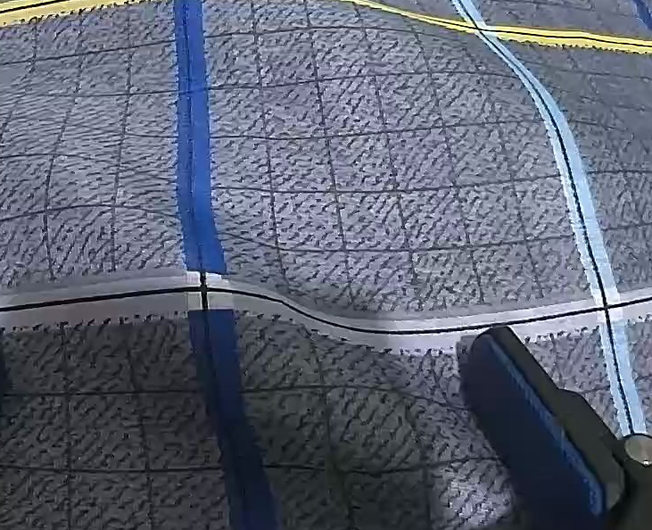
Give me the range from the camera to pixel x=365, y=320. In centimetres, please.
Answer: 12.2 centimetres
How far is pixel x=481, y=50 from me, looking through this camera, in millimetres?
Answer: 160 millimetres
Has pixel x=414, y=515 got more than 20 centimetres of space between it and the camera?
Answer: no
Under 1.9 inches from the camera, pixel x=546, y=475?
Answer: no
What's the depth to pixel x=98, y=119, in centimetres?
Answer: 13.3 centimetres
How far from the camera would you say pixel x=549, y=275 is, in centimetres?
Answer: 13.3 centimetres
